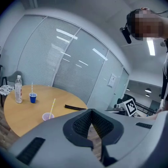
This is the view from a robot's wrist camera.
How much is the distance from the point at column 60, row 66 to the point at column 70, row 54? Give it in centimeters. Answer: 37.1 cm
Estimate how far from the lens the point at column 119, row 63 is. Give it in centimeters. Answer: 166.5 cm
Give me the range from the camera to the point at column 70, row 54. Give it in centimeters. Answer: 108.3 cm
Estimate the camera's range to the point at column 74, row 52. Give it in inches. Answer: 43.1 in
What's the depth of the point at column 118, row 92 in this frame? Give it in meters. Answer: 2.055 m
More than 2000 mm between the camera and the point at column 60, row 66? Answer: no
